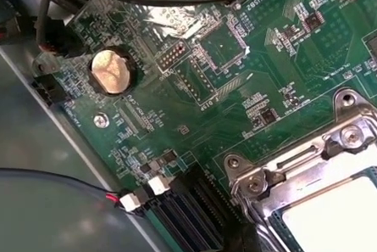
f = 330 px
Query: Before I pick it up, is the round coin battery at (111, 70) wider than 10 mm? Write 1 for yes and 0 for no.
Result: 1
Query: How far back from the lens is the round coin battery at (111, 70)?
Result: Approx. 15.1 cm.
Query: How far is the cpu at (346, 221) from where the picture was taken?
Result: Approx. 14.3 cm.
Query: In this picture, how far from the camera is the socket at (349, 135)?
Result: Approx. 13.1 cm.
